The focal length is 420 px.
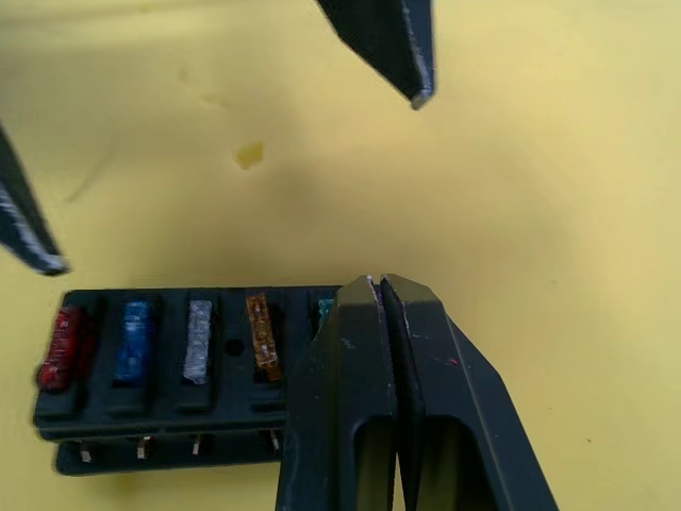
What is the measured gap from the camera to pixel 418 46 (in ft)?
0.268

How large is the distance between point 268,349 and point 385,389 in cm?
4.8

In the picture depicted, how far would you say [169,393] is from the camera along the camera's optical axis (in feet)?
0.329

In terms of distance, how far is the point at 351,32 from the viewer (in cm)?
9.6

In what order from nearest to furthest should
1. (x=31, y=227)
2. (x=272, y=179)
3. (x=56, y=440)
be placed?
(x=31, y=227) < (x=56, y=440) < (x=272, y=179)

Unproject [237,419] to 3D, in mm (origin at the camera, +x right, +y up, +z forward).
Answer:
(-24, -38, 100)

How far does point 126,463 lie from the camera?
0.102 metres

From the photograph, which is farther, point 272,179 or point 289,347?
point 272,179

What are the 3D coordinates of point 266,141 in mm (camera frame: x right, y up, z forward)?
(-28, 46, 165)

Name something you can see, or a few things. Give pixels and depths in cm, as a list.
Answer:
- small yellowish fleck (250, 155): 16.2 cm

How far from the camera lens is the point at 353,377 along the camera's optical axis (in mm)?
62

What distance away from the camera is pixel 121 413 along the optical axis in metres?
0.096

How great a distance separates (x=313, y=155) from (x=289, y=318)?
77mm

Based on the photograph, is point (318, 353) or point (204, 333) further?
point (204, 333)

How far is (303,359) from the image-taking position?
0.068m

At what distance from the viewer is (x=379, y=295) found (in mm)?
90

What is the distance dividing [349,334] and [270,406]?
42 mm

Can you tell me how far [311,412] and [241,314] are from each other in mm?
55
